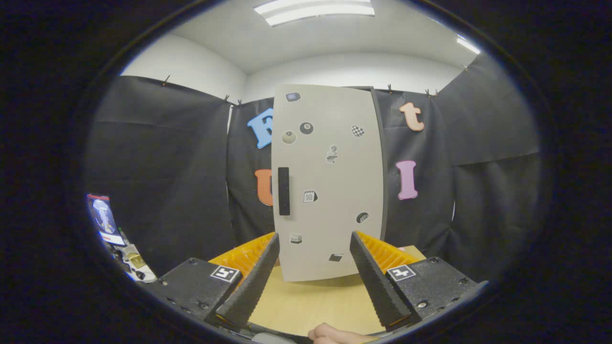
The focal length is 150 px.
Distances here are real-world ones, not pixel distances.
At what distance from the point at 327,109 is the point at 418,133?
0.889 metres

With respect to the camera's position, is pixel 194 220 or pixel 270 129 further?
pixel 270 129

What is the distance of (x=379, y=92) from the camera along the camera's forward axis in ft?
3.282

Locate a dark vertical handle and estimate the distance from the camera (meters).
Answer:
(283,191), 0.412 meters

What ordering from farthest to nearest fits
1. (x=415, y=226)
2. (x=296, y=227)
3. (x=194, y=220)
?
1. (x=415, y=226)
2. (x=194, y=220)
3. (x=296, y=227)

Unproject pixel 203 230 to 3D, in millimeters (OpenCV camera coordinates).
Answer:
(-746, 452, 804)

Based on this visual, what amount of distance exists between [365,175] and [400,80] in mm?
1430

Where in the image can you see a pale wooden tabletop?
(306,306)

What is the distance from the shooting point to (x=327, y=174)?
1.490 ft

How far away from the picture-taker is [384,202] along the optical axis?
498 millimetres

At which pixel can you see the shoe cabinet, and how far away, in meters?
[329, 181], 0.455 meters

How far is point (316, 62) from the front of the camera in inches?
54.66

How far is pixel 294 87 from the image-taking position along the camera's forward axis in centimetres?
44.3

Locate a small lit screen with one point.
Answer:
(103, 217)

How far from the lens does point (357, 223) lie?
18.55 inches

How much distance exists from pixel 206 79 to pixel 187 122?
83.9 centimetres

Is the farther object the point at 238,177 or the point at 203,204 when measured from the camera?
the point at 238,177

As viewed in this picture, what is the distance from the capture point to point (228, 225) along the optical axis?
1.003 meters

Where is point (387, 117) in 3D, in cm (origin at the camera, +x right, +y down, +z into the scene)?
(58.6, -49.8, 99.8)

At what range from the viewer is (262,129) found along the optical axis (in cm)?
110.1

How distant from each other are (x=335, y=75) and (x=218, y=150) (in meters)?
1.435
